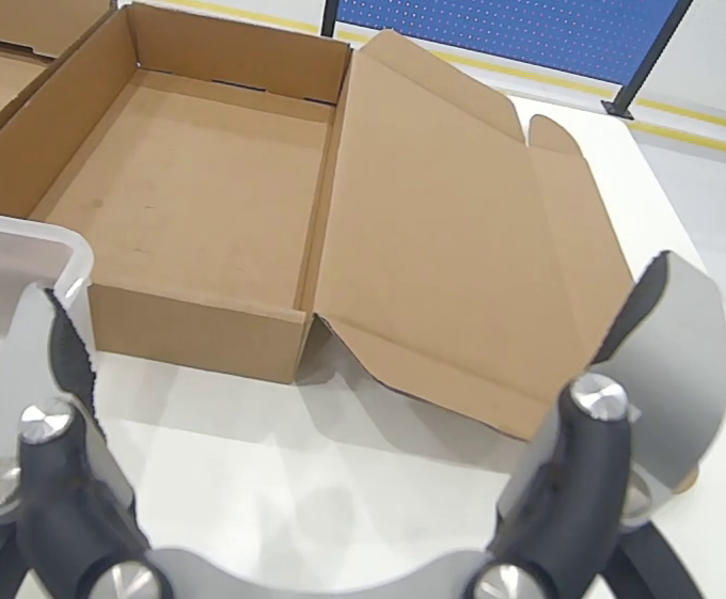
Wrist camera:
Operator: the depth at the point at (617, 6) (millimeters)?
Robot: 2154mm
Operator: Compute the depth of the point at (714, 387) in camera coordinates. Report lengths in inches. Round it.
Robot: 3in
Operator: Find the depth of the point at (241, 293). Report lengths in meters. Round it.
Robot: 0.34m
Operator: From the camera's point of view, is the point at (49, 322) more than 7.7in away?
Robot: No
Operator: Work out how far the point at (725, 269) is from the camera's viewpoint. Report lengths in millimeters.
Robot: 1786mm
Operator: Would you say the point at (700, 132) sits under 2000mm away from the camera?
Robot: No
